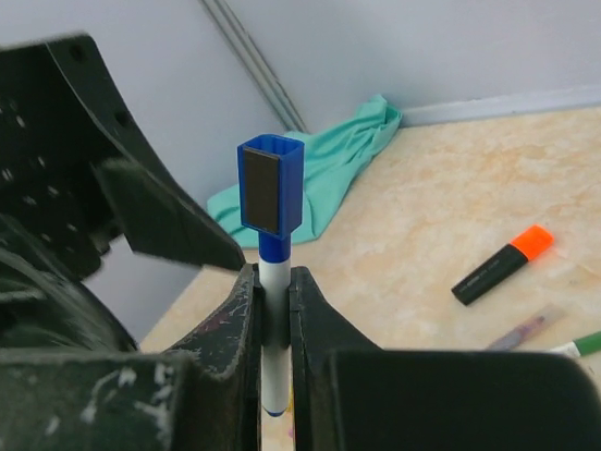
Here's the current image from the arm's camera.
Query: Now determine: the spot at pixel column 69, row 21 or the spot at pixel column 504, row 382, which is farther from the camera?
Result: The spot at pixel column 69, row 21
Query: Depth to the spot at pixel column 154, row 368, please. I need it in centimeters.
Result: 3.3 cm
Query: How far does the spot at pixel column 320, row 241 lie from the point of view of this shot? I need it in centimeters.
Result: 61.7 cm
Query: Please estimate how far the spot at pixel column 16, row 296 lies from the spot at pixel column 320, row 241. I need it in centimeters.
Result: 48.8 cm
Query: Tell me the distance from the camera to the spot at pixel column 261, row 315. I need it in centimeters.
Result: 9.8 cm
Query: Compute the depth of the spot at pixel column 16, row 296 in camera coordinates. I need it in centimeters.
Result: 14.5 cm
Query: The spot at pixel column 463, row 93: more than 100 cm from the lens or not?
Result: No
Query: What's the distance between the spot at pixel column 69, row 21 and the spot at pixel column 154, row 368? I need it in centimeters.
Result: 77.2 cm
